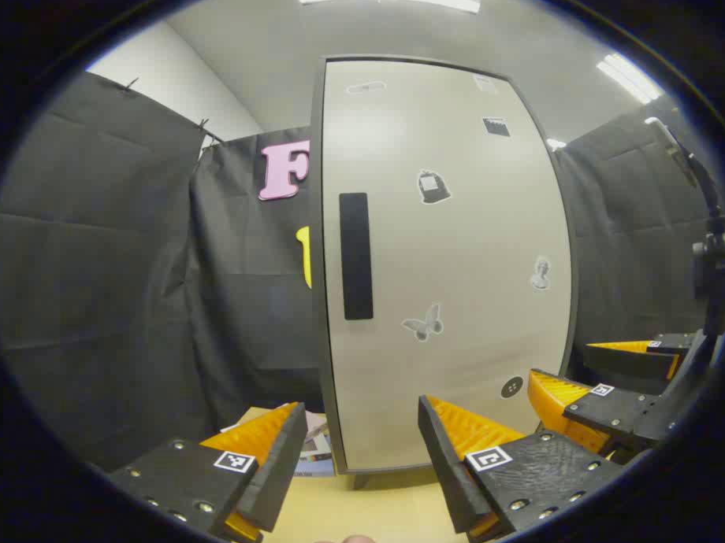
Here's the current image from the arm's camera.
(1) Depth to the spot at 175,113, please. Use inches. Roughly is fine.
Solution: The depth is 30 in.
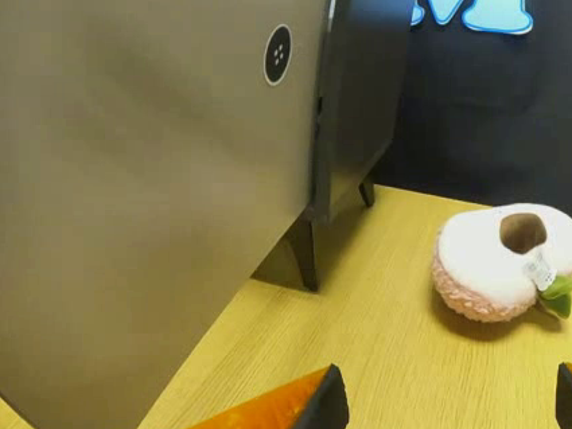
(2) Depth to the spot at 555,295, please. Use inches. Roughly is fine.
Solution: The depth is 15 in.
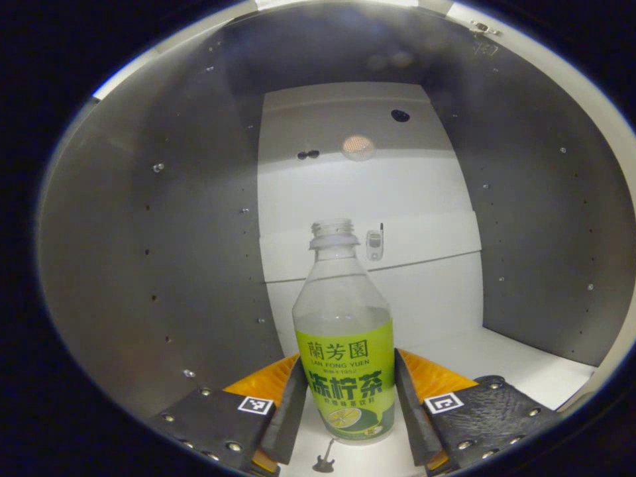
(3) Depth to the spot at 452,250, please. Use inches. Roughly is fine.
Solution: The depth is 12 in.
